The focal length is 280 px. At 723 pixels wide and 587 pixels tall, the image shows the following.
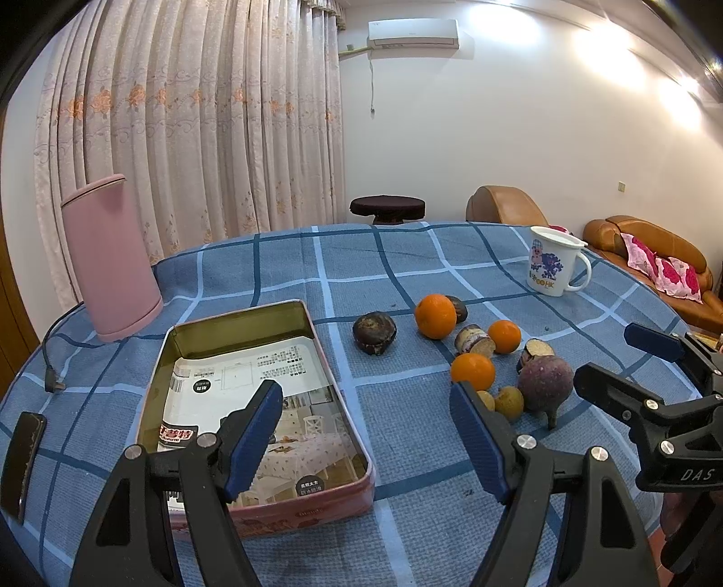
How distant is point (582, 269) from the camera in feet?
1.320

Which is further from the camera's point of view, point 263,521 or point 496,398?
point 496,398

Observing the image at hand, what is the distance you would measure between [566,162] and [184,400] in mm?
2963

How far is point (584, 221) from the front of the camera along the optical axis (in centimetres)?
197.0

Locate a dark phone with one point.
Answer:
(22, 451)

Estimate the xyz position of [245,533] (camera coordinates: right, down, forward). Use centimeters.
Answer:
(-6.9, 12.9, 11.1)

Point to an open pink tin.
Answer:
(253, 388)

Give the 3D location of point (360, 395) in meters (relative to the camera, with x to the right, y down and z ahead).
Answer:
(-0.003, 0.071, 0.227)

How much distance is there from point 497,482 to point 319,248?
0.433m

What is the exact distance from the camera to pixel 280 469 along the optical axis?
163mm

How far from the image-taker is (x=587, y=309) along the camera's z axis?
337mm

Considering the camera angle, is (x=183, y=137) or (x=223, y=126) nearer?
(x=183, y=137)

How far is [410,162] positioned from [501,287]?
2355 millimetres

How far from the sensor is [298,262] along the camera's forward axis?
1.434ft

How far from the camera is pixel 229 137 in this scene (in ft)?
3.565

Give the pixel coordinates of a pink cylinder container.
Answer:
(110, 257)

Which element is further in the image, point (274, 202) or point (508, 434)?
point (274, 202)

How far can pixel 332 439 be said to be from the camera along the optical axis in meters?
0.188

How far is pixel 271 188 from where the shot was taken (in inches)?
58.99

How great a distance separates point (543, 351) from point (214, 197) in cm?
141.5
